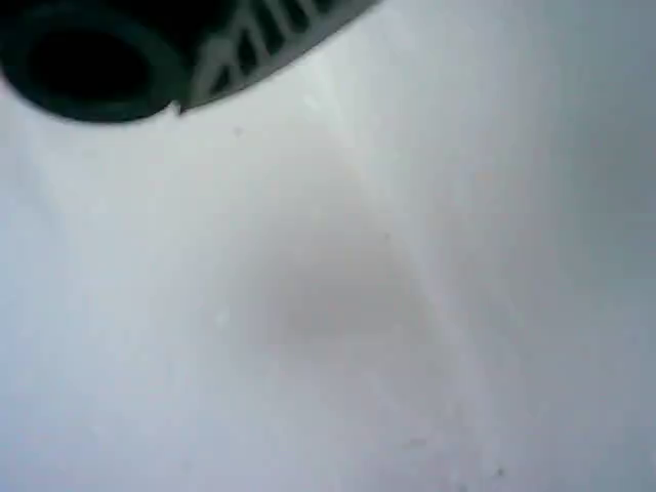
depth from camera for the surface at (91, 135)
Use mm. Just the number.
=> 236
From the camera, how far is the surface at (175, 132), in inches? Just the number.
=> 9.2
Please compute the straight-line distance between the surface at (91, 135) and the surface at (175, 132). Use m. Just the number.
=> 0.043
